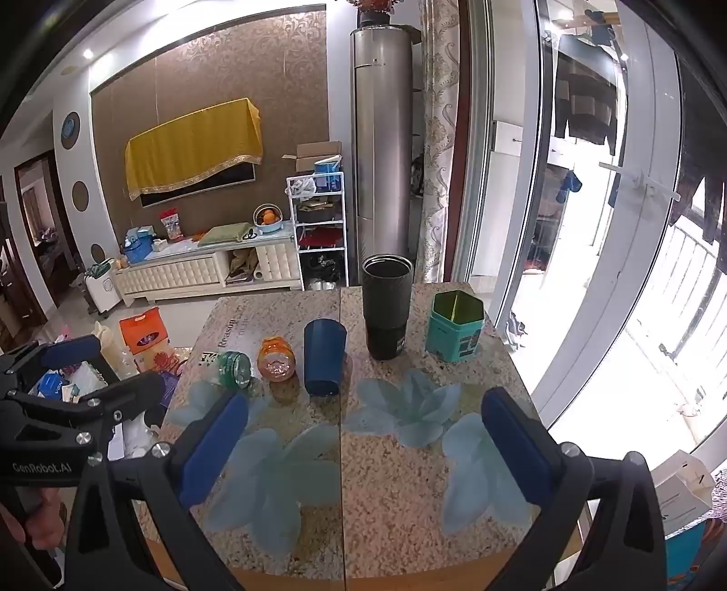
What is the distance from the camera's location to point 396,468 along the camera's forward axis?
33.3 centimetres

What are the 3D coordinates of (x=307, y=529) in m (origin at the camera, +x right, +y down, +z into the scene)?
(-0.073, 0.274, 0.263)

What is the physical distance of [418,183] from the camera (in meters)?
1.686

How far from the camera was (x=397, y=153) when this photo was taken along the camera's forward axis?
1367 mm

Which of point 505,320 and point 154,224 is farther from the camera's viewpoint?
point 154,224

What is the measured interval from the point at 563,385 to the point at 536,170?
0.799 meters

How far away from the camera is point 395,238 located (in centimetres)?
168.4

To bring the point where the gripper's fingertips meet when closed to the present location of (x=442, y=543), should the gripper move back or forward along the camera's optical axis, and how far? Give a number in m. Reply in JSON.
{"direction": "forward", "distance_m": 0.114}

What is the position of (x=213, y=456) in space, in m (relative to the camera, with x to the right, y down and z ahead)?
(-0.053, 0.051, 0.077)

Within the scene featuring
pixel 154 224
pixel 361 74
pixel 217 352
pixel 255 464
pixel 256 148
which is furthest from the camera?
pixel 154 224

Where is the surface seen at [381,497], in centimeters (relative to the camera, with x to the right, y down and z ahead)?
(2.0, 24.2, 30.1)

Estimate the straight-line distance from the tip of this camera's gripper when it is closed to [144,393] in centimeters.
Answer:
11.4

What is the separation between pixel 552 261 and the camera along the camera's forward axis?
160.0 centimetres

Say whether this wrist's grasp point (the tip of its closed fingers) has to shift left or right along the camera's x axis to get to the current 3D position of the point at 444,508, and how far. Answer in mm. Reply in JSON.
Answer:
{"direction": "right", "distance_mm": 98}

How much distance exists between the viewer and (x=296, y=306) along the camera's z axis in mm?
621

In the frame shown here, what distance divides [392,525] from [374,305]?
30.7 centimetres

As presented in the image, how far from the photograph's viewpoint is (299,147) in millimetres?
1585

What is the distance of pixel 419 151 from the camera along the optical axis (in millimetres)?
1520

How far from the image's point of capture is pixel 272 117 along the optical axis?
4.756 ft

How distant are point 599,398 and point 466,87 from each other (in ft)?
5.096

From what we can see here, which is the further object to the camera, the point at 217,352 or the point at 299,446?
the point at 217,352

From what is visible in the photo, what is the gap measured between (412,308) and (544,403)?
29.07 inches

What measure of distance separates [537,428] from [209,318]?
67.0 cm

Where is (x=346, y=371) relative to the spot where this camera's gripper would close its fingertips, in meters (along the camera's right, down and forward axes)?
(-0.035, 0.069, 0.344)

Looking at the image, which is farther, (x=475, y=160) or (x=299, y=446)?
(x=475, y=160)

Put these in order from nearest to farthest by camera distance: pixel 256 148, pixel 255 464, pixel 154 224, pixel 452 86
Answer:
1. pixel 255 464
2. pixel 452 86
3. pixel 256 148
4. pixel 154 224

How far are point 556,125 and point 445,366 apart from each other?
1.449 m
